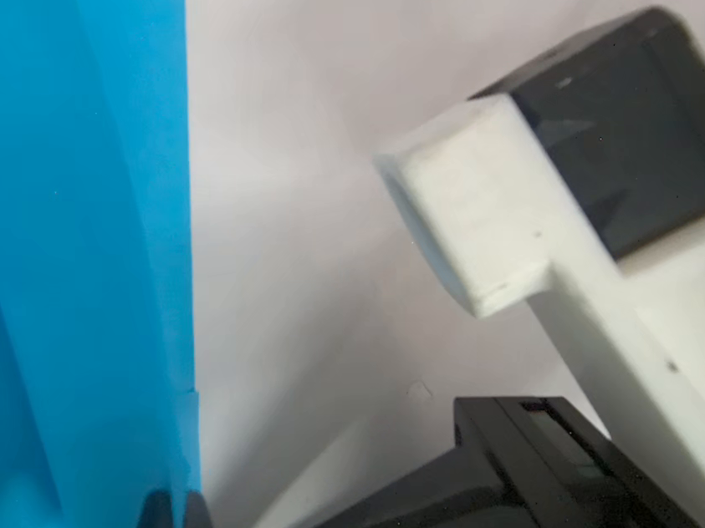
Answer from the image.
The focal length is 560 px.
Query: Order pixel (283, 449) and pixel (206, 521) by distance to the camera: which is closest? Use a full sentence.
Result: For pixel (283, 449) versus pixel (206, 521), closer to the camera is pixel (206, 521).
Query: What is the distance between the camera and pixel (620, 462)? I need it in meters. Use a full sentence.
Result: The z-distance from the camera to pixel (620, 462) is 0.143 metres.
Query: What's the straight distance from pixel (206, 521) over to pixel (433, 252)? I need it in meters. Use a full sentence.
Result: The estimated distance from pixel (433, 252) to pixel (206, 521) is 0.055 metres.
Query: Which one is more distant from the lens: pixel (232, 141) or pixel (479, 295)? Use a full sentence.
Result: Of the pair pixel (232, 141) and pixel (479, 295), the one farther out is pixel (232, 141).
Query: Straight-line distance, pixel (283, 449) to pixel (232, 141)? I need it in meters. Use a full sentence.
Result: The real-world distance between pixel (283, 449) and pixel (232, 141) is approximately 0.074 metres.
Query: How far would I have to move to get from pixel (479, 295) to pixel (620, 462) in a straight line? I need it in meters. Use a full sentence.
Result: Pixel (479, 295) and pixel (620, 462) are 0.063 metres apart.
